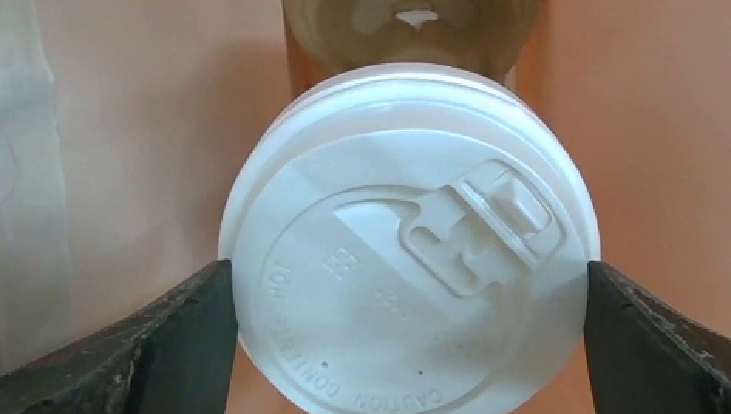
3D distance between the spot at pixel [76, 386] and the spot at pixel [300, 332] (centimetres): 6.7
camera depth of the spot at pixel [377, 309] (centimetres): 14.5
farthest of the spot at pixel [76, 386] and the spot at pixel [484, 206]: spot at pixel [484, 206]
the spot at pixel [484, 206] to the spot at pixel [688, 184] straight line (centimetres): 7.3
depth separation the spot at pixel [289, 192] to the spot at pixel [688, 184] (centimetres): 3.4
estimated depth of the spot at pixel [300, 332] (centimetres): 14.8
